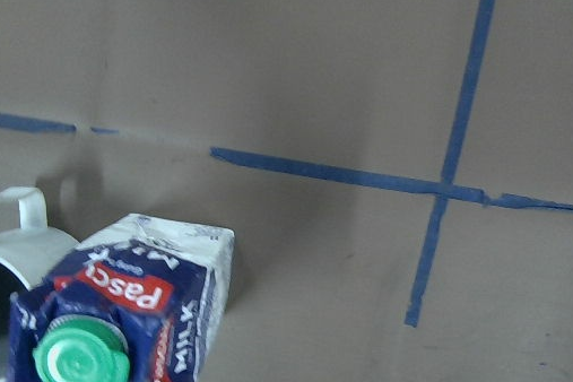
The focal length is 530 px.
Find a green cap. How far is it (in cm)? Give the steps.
Pixel: (81, 359)
Edge pixels: (34, 358), (127, 358)
Size in the image = 127 - 34 = 93 px
Physical size ≈ 3.4 cm
Depth = focal length × physical size / size in the image = 530 × 3.4 / 93 = 19.4 cm
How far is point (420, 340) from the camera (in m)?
0.40
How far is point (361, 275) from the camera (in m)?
0.38
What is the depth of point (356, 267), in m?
0.38
